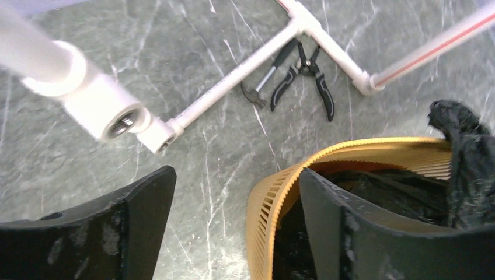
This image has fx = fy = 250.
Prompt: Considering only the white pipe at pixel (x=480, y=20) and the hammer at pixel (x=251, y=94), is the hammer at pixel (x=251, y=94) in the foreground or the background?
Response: The background.

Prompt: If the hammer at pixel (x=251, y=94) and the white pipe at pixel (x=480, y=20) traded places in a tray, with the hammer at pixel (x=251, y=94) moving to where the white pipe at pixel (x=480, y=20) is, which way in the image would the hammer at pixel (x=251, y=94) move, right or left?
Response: Right.

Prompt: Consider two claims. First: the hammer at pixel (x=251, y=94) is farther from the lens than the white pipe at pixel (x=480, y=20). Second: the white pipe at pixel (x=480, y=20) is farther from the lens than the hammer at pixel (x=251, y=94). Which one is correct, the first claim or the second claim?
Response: The first claim.

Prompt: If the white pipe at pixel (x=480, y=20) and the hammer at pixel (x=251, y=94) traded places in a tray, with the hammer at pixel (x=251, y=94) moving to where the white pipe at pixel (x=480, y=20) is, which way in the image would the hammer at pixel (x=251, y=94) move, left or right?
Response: Right.

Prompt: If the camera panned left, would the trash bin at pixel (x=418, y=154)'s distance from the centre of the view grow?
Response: Yes.

